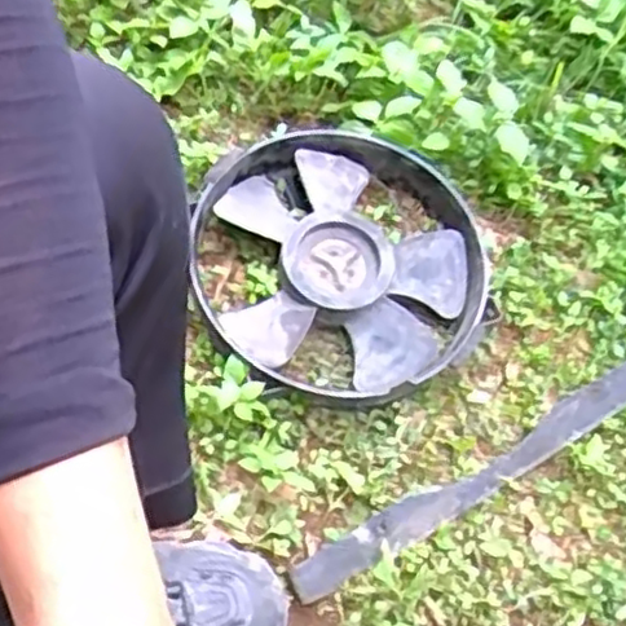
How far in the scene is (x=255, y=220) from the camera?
872mm

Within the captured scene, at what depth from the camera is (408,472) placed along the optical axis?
2.635 ft

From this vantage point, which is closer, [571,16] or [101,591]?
[101,591]

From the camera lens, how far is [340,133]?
0.900 m

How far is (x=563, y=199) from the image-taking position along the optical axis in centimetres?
93.3

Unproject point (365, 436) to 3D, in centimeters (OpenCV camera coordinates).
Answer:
(4.9, 11.8, 81.2)

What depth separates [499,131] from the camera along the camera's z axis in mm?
909

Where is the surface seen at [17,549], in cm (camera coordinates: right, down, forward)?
(-8.8, 7.0, 25.0)

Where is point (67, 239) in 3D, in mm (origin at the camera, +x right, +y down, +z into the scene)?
(-76, -22, 261)

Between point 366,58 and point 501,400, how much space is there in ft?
1.285

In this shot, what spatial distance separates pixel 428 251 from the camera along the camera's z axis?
0.862 meters

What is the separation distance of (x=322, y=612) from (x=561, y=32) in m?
0.703

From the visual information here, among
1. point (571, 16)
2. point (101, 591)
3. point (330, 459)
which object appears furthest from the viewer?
point (571, 16)

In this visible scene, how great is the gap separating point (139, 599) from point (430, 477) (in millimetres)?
568

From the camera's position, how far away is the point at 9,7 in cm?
25.5

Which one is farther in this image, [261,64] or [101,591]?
[261,64]

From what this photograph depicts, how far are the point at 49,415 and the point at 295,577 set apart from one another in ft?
1.781

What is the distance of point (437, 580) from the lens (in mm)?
760

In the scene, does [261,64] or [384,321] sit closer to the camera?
[384,321]

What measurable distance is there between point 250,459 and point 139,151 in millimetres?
463

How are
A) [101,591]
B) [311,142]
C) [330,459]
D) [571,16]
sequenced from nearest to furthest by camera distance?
[101,591], [330,459], [311,142], [571,16]

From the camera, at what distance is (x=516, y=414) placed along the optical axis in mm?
842

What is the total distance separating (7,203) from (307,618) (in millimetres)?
582
